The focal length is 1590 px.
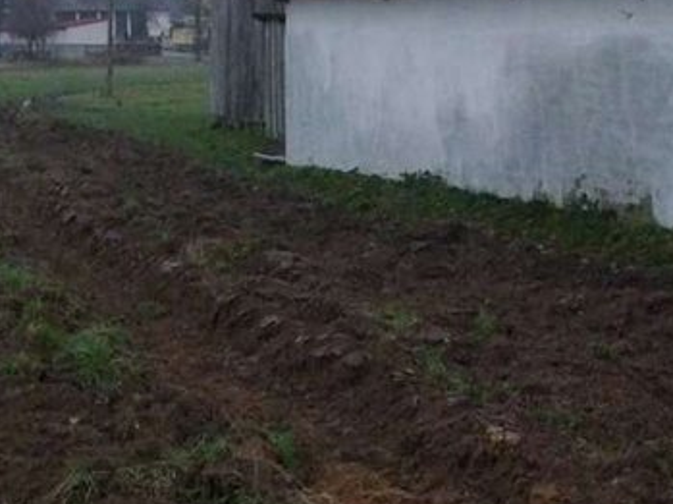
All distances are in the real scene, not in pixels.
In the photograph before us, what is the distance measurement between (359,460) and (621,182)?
8.19 meters

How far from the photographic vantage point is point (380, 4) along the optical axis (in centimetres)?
2151

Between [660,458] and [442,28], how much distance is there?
497 inches

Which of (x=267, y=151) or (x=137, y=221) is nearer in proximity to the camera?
(x=137, y=221)

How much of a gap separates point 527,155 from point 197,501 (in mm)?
11038

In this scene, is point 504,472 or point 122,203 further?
point 122,203

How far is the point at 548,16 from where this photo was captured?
55.7ft

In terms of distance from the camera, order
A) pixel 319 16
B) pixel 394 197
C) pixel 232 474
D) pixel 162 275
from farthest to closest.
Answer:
1. pixel 319 16
2. pixel 394 197
3. pixel 162 275
4. pixel 232 474

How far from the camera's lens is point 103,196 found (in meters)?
19.1

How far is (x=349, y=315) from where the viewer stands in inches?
434

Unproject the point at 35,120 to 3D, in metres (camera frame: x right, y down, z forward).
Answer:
(-6.83, -2.97, 35.87)

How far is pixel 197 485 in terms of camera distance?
24.1 ft

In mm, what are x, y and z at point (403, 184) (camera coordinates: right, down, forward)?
(852, -857, 20223)

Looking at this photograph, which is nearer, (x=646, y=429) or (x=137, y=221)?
(x=646, y=429)

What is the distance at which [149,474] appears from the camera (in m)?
7.44

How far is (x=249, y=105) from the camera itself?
31.3 metres

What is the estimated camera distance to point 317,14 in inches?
943

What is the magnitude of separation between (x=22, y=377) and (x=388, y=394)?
2257 millimetres

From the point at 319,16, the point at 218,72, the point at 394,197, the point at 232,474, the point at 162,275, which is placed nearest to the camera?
the point at 232,474

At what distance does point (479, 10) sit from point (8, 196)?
20.8ft

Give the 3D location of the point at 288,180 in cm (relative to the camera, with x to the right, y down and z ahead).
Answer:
(-68, -101, 2241)

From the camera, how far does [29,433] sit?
8.51 metres

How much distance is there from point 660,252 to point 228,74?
18.8 metres
